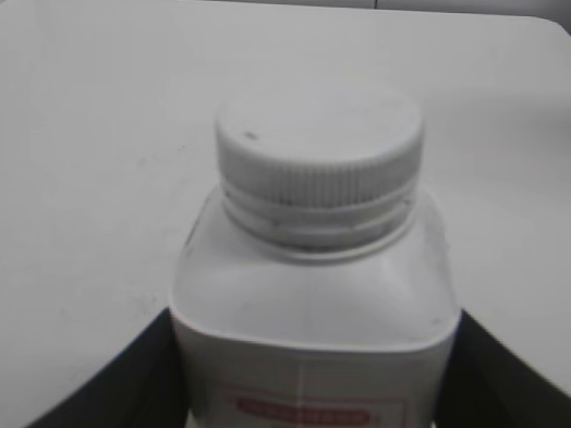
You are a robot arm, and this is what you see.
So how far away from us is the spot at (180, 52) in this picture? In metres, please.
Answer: 0.472
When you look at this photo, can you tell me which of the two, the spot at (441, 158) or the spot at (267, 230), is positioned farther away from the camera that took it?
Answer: spot at (441, 158)
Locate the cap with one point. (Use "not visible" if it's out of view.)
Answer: (320, 146)
